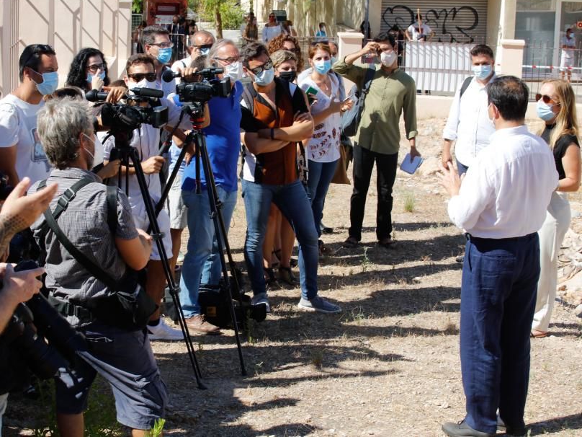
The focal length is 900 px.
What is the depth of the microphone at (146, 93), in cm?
514.1
